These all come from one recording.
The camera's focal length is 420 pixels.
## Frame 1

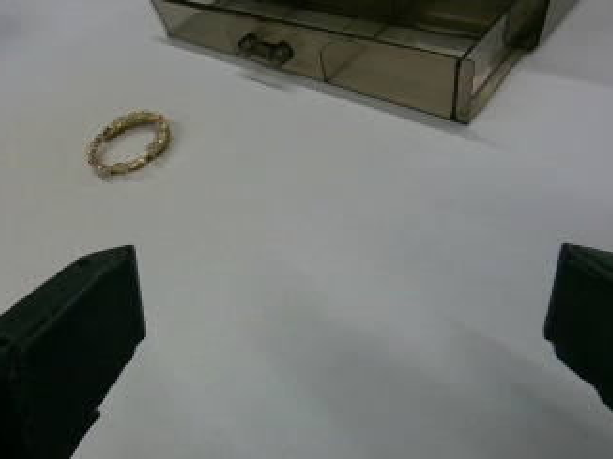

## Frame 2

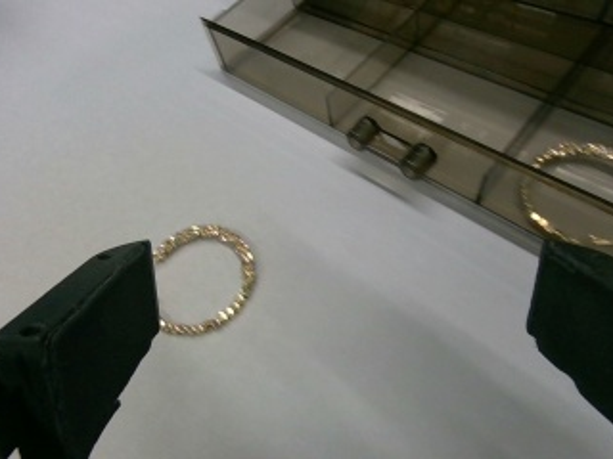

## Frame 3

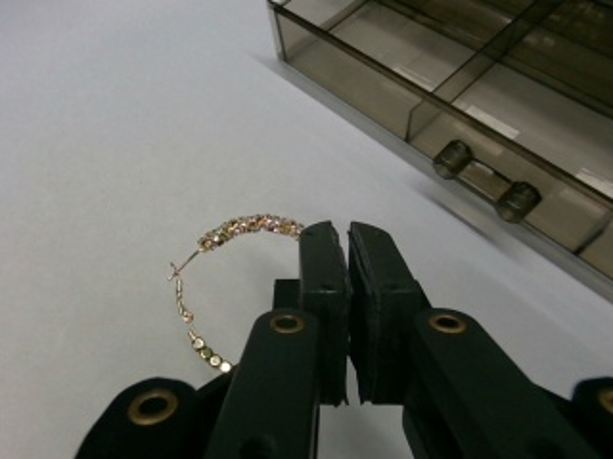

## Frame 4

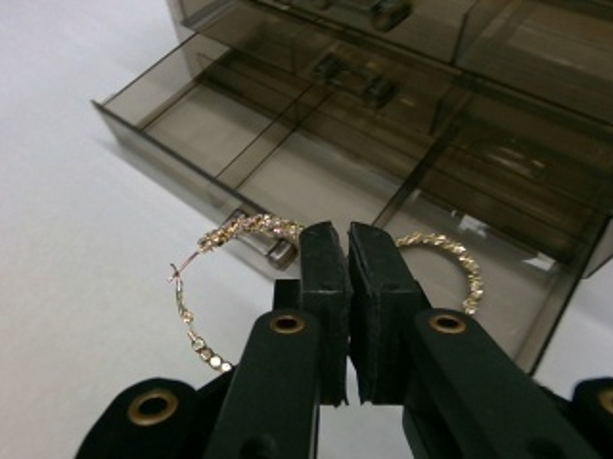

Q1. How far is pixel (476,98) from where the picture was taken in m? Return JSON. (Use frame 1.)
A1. {"value_m": 0.179}

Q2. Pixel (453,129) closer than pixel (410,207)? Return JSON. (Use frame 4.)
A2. {"value": true}

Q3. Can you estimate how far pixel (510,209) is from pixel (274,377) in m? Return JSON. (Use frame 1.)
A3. {"value_m": 0.099}

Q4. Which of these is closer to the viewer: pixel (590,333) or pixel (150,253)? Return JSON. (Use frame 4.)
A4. {"value": "pixel (590,333)"}

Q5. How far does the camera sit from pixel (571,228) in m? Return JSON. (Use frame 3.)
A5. {"value_m": 0.129}

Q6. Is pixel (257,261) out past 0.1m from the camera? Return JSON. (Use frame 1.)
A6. {"value": true}

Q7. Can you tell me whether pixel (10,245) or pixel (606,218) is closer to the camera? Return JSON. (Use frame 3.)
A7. {"value": "pixel (606,218)"}

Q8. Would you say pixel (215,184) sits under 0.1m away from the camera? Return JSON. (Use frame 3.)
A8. {"value": false}

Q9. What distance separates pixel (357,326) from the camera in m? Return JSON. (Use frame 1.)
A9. {"value_m": 0.130}

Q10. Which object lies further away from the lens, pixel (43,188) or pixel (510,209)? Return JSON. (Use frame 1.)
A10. {"value": "pixel (43,188)"}

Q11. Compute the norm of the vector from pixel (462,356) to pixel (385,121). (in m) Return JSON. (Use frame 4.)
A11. {"value_m": 0.165}

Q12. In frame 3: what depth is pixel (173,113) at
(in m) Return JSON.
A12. {"value_m": 0.187}

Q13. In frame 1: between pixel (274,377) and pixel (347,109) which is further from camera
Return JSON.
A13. {"value": "pixel (347,109)"}

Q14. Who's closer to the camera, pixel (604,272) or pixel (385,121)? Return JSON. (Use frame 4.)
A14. {"value": "pixel (604,272)"}

